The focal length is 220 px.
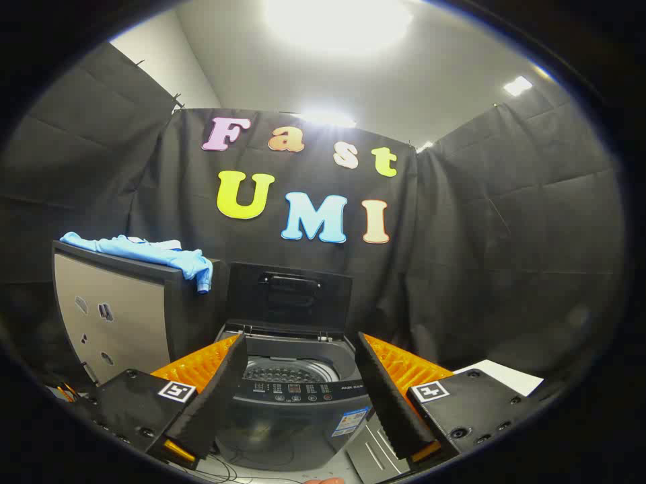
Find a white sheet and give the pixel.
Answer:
(503,376)

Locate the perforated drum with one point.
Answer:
(286,372)

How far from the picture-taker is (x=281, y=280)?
60.3 cm

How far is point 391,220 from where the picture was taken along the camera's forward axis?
4.264ft

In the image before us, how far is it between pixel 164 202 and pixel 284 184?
27.37 inches

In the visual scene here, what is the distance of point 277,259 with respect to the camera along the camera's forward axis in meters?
1.116

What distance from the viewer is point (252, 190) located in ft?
3.805

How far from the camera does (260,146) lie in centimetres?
120.4

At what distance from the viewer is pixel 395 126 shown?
98.66 inches

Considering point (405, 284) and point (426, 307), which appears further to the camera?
point (405, 284)

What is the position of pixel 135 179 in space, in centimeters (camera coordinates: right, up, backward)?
(-102.5, 41.8, -84.4)

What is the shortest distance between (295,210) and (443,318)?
39.24 inches

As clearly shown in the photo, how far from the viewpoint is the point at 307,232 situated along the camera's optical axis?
1179mm

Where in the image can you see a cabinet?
[119,316]

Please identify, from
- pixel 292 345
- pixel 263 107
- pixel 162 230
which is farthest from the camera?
pixel 263 107

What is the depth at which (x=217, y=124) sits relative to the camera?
1.135 m

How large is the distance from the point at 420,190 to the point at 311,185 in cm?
70.3

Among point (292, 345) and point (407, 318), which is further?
point (407, 318)

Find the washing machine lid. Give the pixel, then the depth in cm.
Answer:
(289, 295), 61.4 cm

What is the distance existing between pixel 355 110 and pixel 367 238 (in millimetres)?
2196

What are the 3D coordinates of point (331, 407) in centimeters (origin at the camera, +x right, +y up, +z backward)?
(2.3, -33.5, -28.4)
